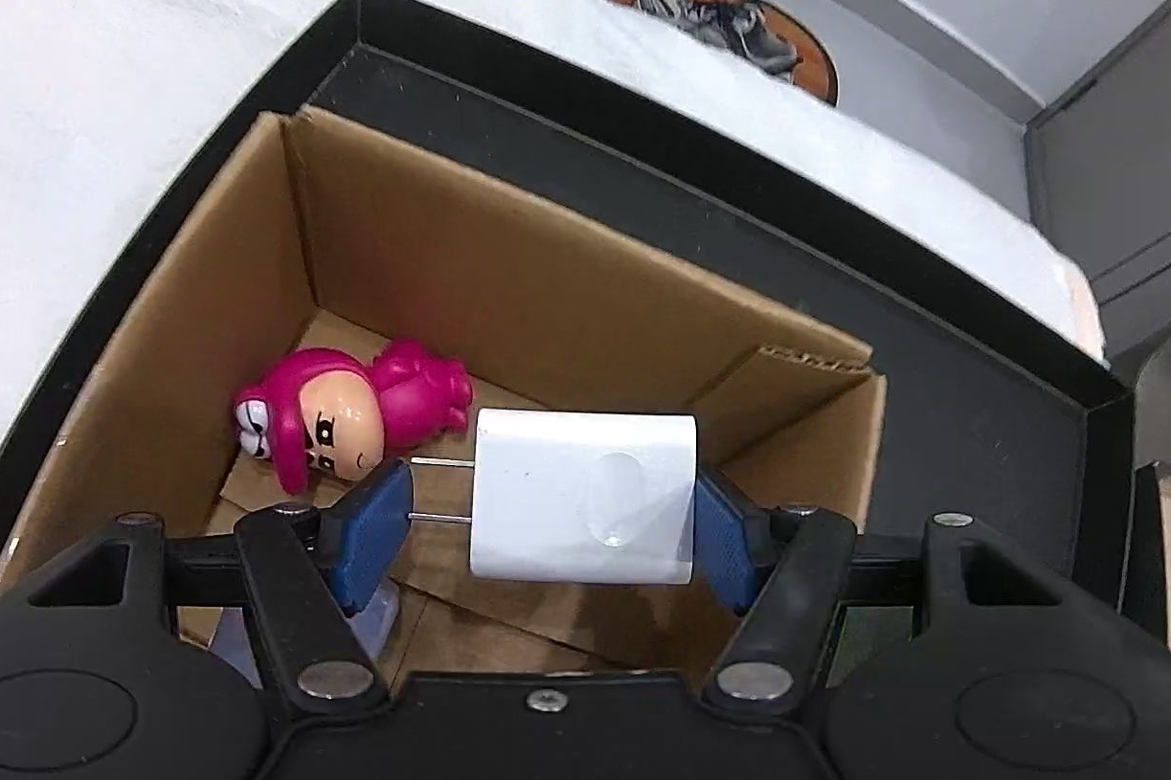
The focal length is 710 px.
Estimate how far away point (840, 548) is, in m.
0.082
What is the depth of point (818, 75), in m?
1.041
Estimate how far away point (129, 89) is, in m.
0.243
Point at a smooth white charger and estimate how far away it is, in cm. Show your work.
Location: (585, 501)
Edges: (580, 583), (586, 412)
Apparent size = sqrt((586 - 580)^2 + (583 - 412)^2) = 171 px
Physical size: about 3.3 cm
Distance = focal length * physical size / apparent size = 710 * 3.3 / 171 = 13.7 cm
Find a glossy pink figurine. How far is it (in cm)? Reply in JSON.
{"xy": [346, 414], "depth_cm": 17.7}
